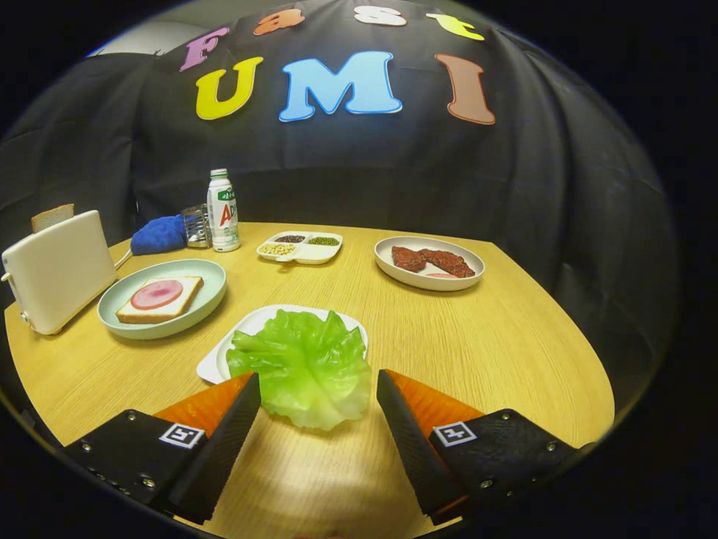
Question: need distance pixel (146, 352) to pixel (231, 150)
I need it in metres.
Answer: 0.776 metres

Question: How far does pixel (133, 332) lie from the point of view of this shot in metres?
Answer: 0.161 metres

Question: Need to know how much deeper pixel (351, 259) is than pixel (146, 352). I need it in metres.
Answer: 0.273 metres

Question: Say the depth of pixel (302, 288). I need it in metres.
Answer: 0.332 metres

